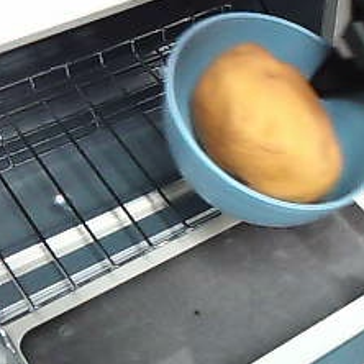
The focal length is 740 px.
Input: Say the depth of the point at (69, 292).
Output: It's about 46.1 cm away.
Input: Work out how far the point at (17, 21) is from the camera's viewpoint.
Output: 33.9 cm, roughly.
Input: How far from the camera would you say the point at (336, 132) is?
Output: The camera is 43.2 cm from the point at (336, 132).
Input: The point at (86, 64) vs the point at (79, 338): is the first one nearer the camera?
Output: No.
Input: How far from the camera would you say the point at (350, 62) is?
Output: About 39.7 cm.
